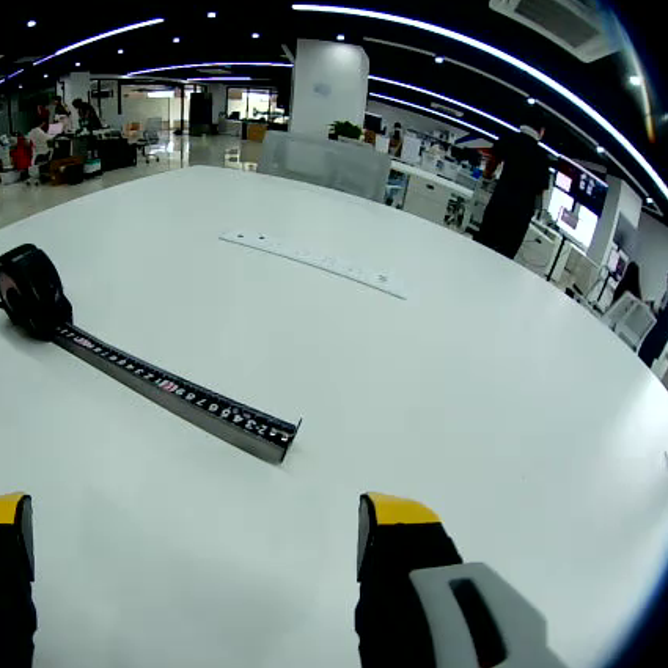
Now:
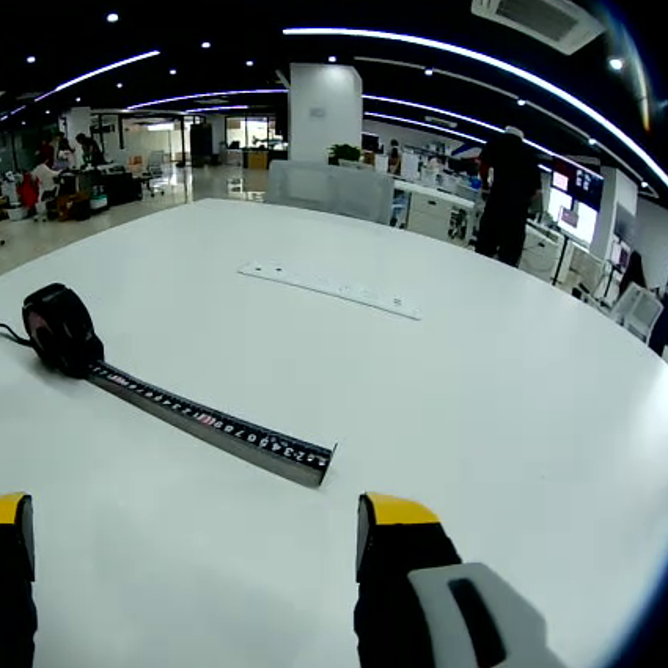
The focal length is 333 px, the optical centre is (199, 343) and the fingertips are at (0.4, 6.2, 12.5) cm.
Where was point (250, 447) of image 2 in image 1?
[213, 418]
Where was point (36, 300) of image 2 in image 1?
[6, 261]
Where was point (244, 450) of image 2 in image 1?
[208, 421]
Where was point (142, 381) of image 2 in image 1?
[107, 344]
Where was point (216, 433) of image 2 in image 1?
[178, 401]
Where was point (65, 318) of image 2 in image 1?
[33, 278]
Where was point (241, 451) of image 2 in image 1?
[205, 423]
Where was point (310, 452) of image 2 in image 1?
[273, 426]
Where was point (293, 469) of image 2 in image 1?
[255, 443]
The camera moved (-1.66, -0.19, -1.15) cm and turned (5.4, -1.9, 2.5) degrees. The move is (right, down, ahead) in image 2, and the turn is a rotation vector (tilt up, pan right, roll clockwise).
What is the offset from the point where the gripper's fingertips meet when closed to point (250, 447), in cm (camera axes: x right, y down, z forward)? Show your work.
Match in image 1: (213, 418)
Lens distortion: too large to triangulate
Depth by eye ≈ 23.1 cm
Right of the camera ≈ 3.7 cm
Down from the camera ≈ 7.6 cm
From the fingertips = (right, down, depth) - fingertips = (3.7, 7.6, 23.1) - (0.4, 6.2, 12.5) = (3.3, 1.4, 10.6) cm
Is that point where the fingertips would close? no
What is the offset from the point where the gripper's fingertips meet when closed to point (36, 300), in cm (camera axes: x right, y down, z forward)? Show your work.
Match in image 1: (6, 261)
Lens distortion: too large to triangulate
Depth by eye ≈ 29.6 cm
Right of the camera ≈ -15.9 cm
Down from the camera ≈ -4.1 cm
From the fingertips = (right, down, depth) - fingertips = (-15.9, -4.1, 29.6) - (0.4, 6.2, 12.5) = (-16.3, -10.3, 17.1) cm
Is that point where the fingertips would close? no
